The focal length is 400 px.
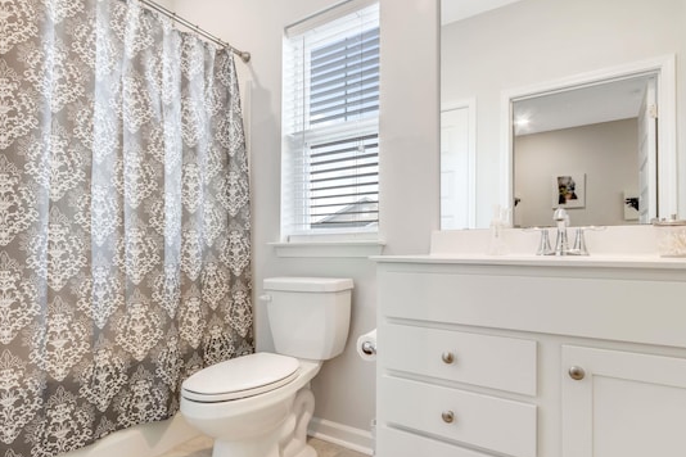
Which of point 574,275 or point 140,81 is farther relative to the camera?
point 140,81

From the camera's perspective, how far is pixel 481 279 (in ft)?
3.36

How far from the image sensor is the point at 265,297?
5.99 ft

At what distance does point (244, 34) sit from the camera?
2202 millimetres

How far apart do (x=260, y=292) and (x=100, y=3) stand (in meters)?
1.44

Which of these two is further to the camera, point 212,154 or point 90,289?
point 212,154

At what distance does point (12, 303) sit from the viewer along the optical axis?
131cm

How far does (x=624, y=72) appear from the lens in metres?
1.27

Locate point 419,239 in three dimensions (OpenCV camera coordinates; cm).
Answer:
(32, 5, 163)

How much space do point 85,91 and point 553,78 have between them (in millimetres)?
1727

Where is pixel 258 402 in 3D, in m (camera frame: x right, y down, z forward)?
(-0.28, 0.59, 1.33)

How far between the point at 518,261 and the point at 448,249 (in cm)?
58

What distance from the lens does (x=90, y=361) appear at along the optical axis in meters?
1.49

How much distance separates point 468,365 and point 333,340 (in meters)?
0.79

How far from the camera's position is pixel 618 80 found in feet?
4.21

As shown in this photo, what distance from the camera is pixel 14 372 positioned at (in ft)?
4.29

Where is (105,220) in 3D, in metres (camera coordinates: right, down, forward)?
(-0.93, -0.03, 1.56)

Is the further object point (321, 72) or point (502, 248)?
point (321, 72)

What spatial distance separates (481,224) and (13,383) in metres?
1.70

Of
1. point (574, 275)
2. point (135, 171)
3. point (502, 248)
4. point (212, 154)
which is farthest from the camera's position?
point (212, 154)

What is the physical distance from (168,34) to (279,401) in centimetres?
165

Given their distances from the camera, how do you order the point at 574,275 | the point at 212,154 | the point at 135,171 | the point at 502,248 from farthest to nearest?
1. the point at 212,154
2. the point at 135,171
3. the point at 502,248
4. the point at 574,275

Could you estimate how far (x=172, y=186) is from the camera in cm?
179
